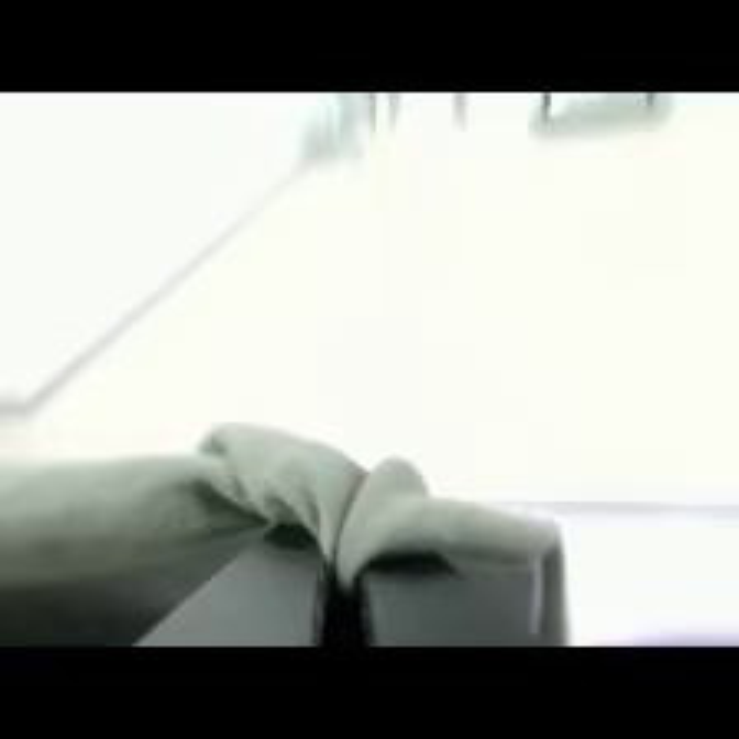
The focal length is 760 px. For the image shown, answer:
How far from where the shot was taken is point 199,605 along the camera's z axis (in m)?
0.104

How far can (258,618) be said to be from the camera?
110 millimetres

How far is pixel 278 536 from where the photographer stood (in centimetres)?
13.4

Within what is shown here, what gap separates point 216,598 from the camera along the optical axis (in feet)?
0.353

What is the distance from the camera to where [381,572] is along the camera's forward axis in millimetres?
116
